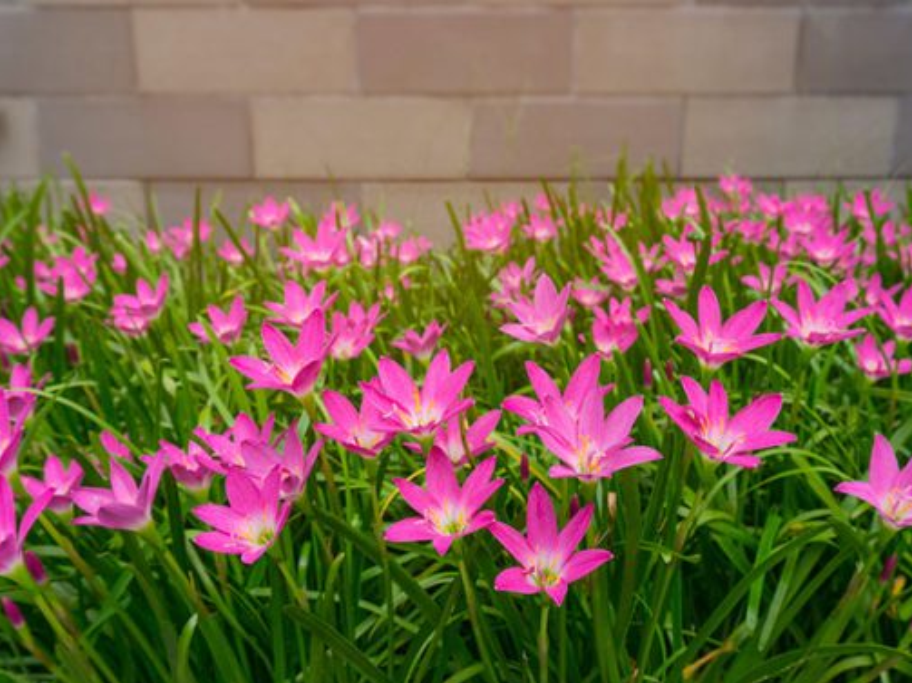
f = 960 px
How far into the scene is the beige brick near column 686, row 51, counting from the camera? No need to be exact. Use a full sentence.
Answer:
The distance from the camera to the beige brick near column 686, row 51 is 1230 mm.
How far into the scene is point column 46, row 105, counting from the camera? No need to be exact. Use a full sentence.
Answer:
The distance from the camera to point column 46, row 105 is 1216 mm.
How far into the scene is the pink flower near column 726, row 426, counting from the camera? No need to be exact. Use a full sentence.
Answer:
The distance from the camera to the pink flower near column 726, row 426 is 495 mm.
